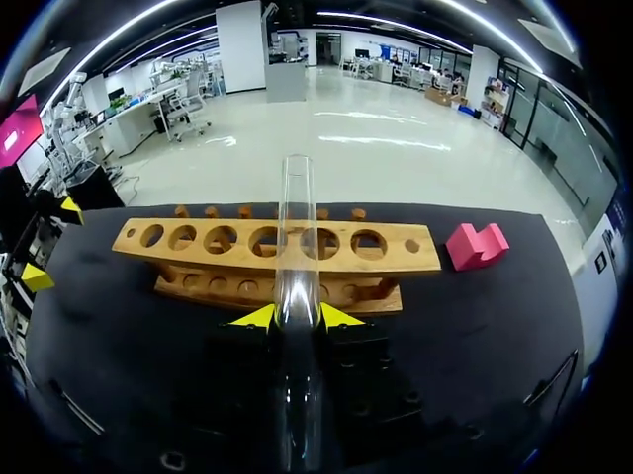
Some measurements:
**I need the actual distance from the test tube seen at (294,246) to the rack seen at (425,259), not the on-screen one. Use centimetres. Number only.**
7.8

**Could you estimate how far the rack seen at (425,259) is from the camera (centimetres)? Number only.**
10.9

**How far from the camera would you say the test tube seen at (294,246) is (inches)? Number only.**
4.2

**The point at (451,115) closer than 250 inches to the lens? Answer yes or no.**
yes

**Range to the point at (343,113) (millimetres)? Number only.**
2719

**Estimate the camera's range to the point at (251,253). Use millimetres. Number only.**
115

